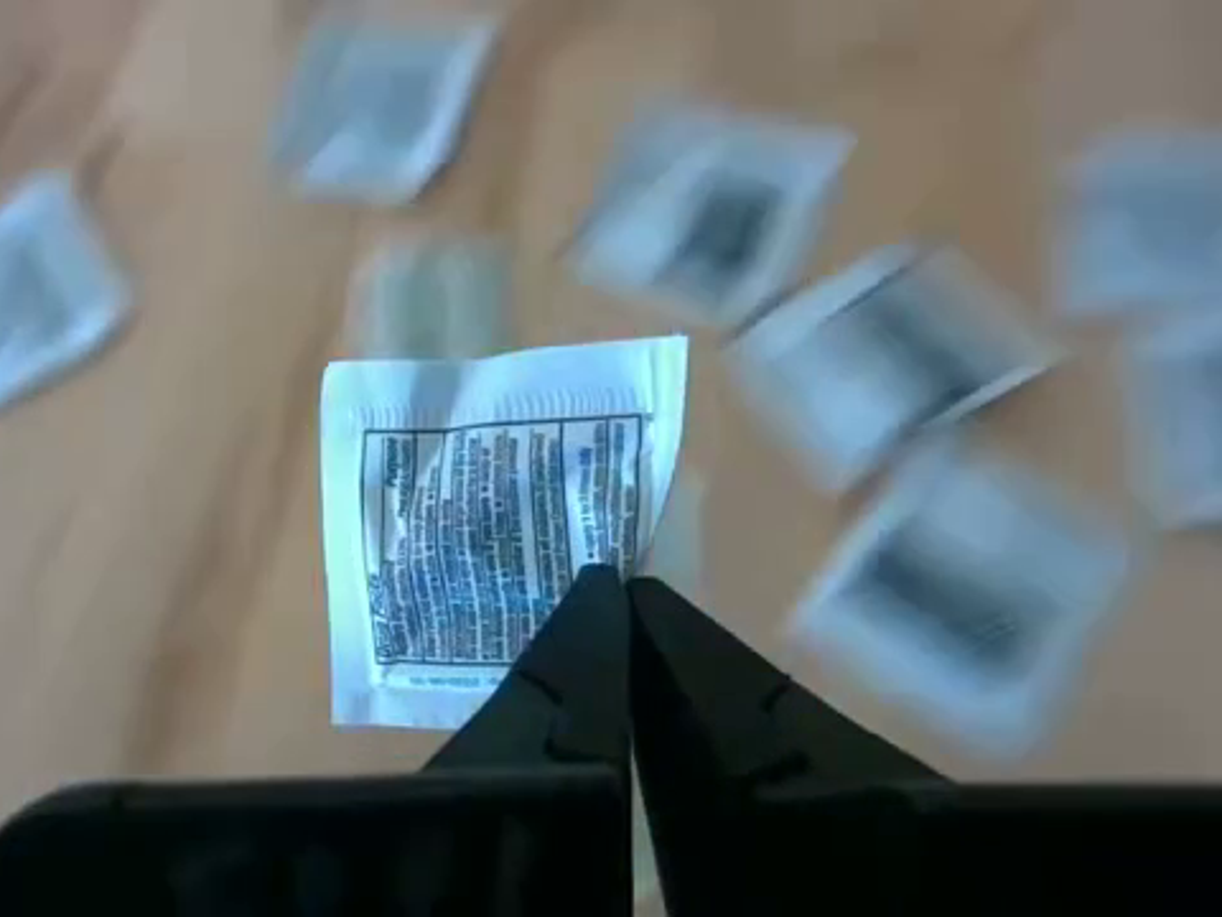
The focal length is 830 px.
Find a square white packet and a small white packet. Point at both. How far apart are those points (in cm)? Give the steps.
Square white packet: pixel (877, 357), depth ≈ 19.9 cm
Small white packet: pixel (6, 284), depth ≈ 22.4 cm
Difference across the image ≈ 23.0 cm
Depth difference = 22.4 - 19.9 = 2.5 cm
Total distance = √(difference across the image² + depth difference²) = √(23.0² + 2.5²) = 23.1 cm
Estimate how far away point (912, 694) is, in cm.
17.3
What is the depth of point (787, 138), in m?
0.22
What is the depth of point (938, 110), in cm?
22.5
